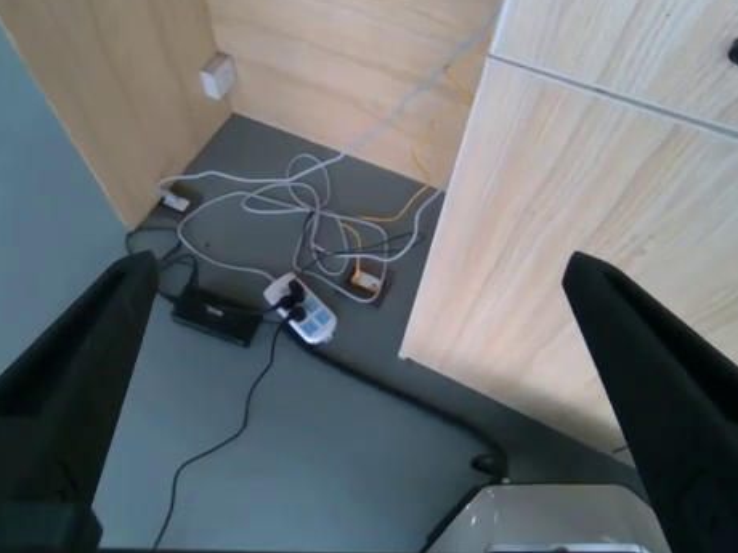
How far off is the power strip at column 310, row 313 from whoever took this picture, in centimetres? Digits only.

109.8

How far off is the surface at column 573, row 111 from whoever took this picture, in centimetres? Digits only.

48.3

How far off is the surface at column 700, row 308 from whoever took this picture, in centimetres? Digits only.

61.3

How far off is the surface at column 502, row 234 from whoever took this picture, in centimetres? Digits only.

64.9

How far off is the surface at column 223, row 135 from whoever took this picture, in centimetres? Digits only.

130.9

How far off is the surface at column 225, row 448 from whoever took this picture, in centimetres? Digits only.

99.0

